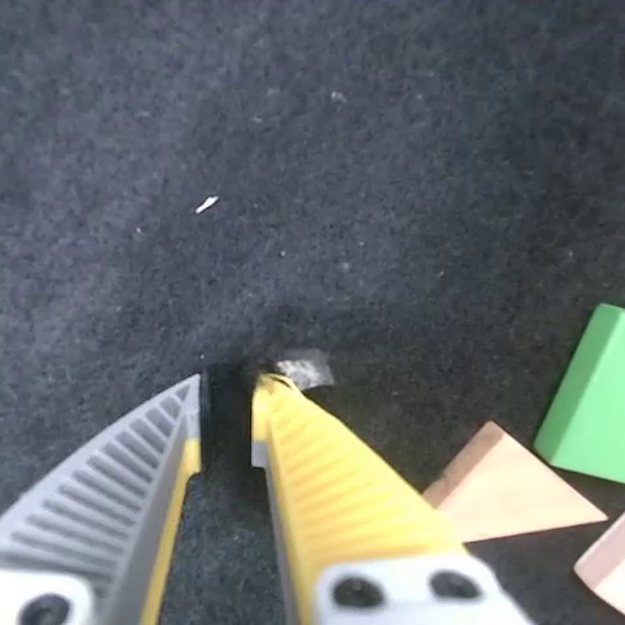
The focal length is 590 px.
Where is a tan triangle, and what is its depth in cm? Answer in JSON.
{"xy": [499, 491], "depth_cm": 12.8}
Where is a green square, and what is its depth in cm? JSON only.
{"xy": [606, 423], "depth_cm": 12.3}
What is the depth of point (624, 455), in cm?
12.5
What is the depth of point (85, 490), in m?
0.093
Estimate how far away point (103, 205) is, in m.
0.114
